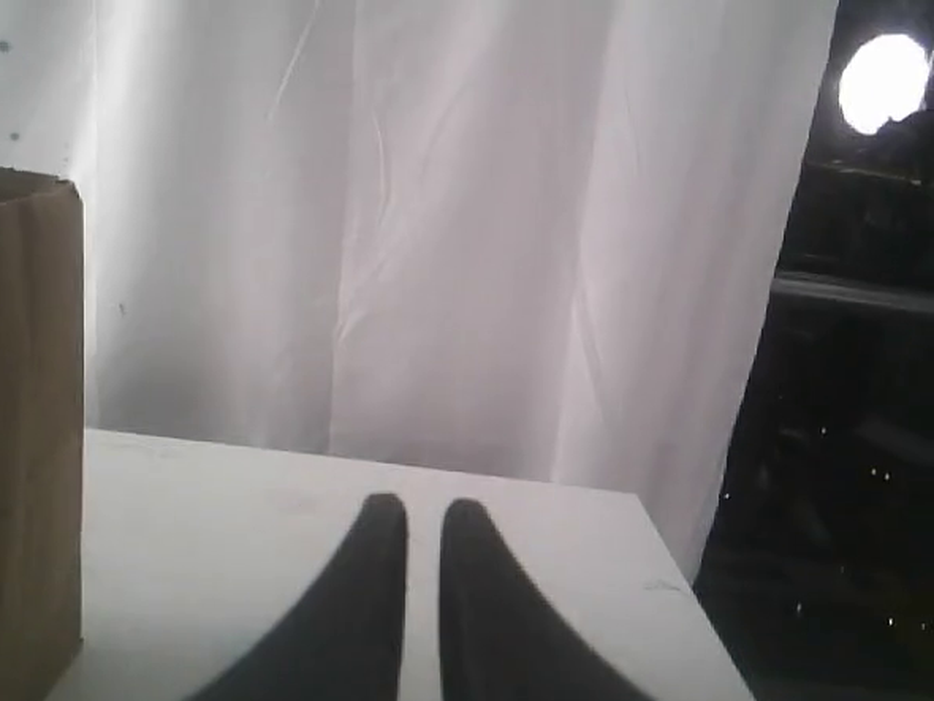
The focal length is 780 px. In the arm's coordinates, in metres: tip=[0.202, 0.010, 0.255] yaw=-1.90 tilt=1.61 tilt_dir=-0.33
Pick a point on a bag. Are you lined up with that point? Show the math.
Bag: pixel (0, 228)
Spot straight below the gripper: below the picture
Offset right in the picture ≈ -0.164 m
Offset up in the picture ≈ 0.207 m
Picture right, in the arm's axes = (cos(yaw), sin(yaw)) = (cos(-1.90), sin(-1.90)) = (-0.323, -0.946)
Picture up, in the arm's axes = (-sin(yaw), cos(yaw)) = (0.946, -0.323)
Move = offset right * picture right + offset up * picture up = -0.164 * (-0.323, -0.946) + 0.207 * (0.946, -0.323) = (0.249, 0.088) m
New position = tip + move = (0.202, 0.010) + (0.249, 0.088) = (0.451, 0.098) m
Length of the move = sqrt(0.249^2 + 0.088^2) = 0.264 m
Lined up (within 0.02 m)? 0.264 >= 0.02, so no
